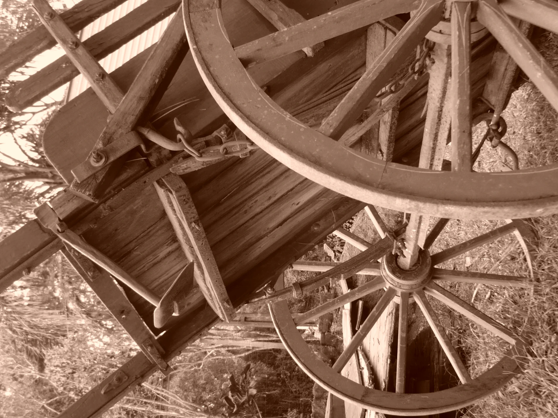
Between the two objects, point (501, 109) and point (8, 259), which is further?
point (501, 109)

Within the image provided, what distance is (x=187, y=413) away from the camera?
292 inches

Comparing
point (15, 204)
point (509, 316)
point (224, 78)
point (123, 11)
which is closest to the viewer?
point (224, 78)

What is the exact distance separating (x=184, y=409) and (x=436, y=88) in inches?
270

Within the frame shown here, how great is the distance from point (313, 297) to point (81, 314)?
421cm

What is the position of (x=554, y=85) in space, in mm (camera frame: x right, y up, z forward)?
(823, 371, 1421)

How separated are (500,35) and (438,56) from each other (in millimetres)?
503

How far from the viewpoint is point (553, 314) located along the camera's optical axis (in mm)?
2962

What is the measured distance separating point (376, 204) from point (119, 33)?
176 cm

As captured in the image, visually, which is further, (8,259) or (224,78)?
(8,259)

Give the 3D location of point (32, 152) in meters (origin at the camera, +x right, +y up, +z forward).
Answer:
(-4.19, 0.97, 7.94)

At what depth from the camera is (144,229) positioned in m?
2.56

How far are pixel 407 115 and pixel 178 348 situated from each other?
2.07 m

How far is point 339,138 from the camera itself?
1462mm

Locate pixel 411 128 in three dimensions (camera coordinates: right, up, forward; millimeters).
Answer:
(882, 537, 3148)

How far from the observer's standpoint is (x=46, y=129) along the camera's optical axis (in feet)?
7.18

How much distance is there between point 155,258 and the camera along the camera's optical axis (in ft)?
8.77

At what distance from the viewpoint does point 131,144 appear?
2.02 metres

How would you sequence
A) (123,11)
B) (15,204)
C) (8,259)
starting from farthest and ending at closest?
(15,204) > (123,11) > (8,259)

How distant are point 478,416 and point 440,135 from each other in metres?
2.43

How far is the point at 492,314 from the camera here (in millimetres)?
3744

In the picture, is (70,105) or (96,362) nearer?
(70,105)

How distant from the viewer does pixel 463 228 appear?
528cm
